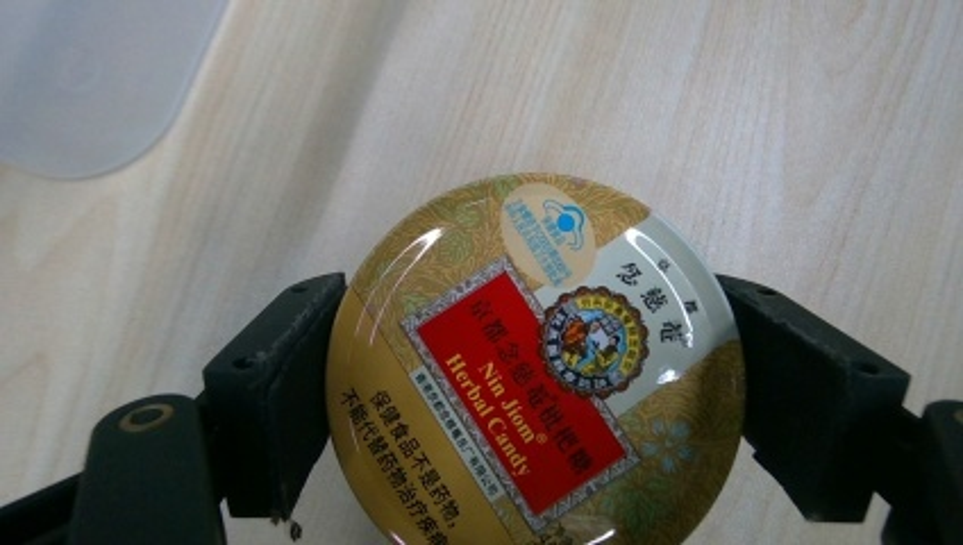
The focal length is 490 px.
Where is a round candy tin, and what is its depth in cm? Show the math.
Position in the image: (537, 389)
Edges: (329, 361), (741, 357)
Apparent span = sqrt((741 - 329)^2 + (361 - 357)^2) = 412 px
Physical span ≈ 6.7 cm
Distance from the camera = focal length * physical span / apparent span = 490 * 6.7 / 412 = 8.0 cm
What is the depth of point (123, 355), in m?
0.12
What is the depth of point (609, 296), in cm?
7.9
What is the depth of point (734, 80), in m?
0.13
